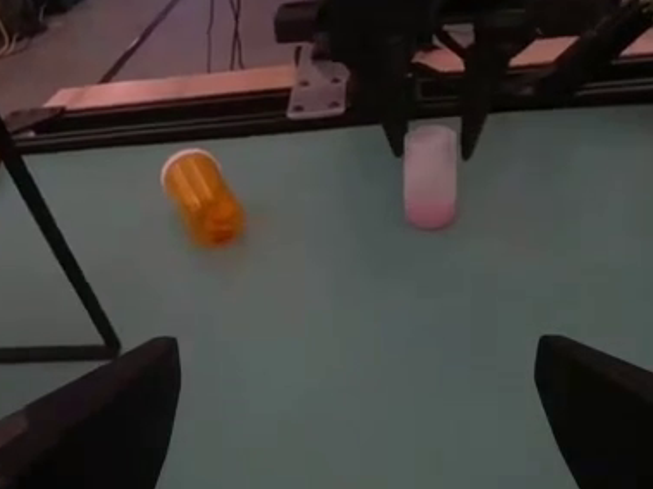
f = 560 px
**What's the end-to-end length of the amber bottle seen at column 204, row 197 in mm?**
Roughly 75 millimetres.

**depth from camera for the amber bottle seen at column 204, row 197
(in mm)**
Roughly 372 millimetres.

**22 millimetres: is the amber bottle seen at column 204, row 197 wider than that? Answer yes or no.**
Yes.

